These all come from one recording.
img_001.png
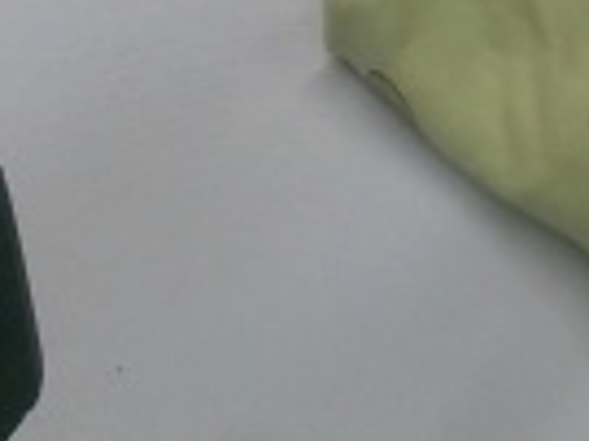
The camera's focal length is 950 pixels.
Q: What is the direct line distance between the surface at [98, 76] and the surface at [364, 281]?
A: 3.3 in
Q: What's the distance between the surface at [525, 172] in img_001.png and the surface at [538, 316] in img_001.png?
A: 1.2 in
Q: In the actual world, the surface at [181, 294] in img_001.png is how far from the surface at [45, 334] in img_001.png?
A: 1.1 in
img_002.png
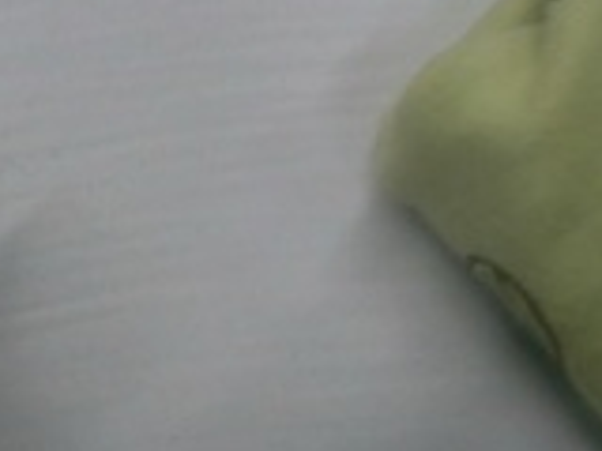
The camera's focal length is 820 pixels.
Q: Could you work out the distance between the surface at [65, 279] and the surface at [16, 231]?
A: 0.4 in
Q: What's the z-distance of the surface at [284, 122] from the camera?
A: 4.4 in
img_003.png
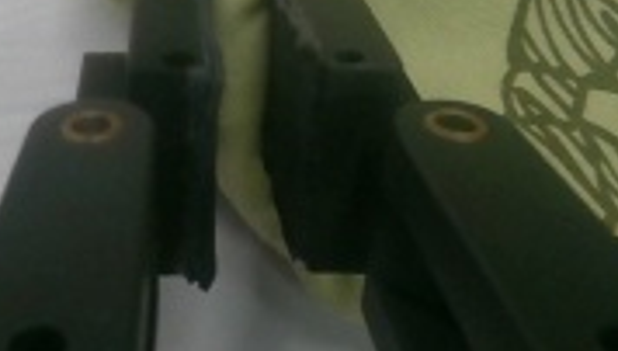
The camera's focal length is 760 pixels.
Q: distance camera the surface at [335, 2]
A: 3.7 in
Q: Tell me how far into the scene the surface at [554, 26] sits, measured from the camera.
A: 4.6 in
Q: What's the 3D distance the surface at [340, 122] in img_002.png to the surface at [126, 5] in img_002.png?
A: 1.4 in
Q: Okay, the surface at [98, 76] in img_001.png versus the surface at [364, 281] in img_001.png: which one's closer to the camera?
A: the surface at [364, 281] in img_001.png
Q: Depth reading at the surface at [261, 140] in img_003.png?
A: 4.0 in
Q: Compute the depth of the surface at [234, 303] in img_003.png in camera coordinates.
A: 4.2 in
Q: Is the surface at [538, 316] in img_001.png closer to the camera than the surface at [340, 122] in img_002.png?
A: no
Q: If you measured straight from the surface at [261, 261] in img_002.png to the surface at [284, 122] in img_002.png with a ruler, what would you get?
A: 0.8 in
